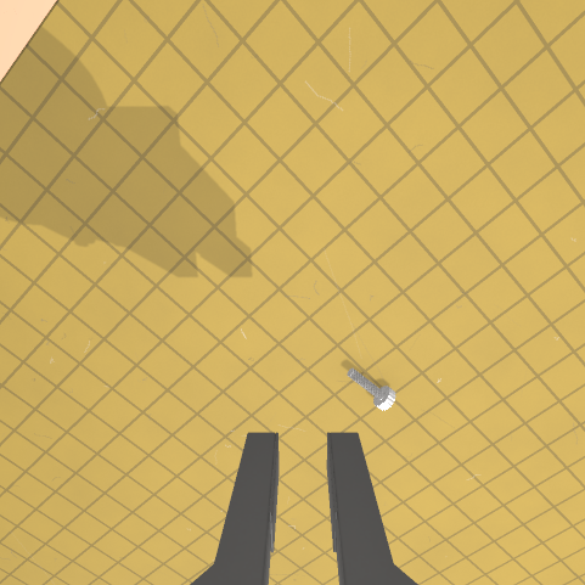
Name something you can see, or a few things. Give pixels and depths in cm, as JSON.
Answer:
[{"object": "bolt", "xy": [381, 394], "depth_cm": 20.2}]

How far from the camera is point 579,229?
0.176 meters

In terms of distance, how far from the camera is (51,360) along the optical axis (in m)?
0.210

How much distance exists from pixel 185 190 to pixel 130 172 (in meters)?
0.025

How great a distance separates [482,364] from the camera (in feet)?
0.667

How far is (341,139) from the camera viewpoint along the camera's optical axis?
0.542ft

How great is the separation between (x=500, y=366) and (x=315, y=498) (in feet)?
0.434

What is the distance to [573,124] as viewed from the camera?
0.160 meters

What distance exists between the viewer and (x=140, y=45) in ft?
0.508

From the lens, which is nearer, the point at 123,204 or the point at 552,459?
the point at 123,204

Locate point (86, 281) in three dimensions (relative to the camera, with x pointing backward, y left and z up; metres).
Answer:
(-0.193, 0.101, 0.006)

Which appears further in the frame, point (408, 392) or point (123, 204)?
point (408, 392)

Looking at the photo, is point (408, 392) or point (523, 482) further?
point (523, 482)

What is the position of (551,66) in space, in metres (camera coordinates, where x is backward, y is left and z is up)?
(-0.153, -0.104, 0.091)

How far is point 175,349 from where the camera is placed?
0.206 metres

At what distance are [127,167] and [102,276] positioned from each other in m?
0.055

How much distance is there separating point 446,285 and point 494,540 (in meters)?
0.178

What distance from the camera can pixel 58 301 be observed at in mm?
197
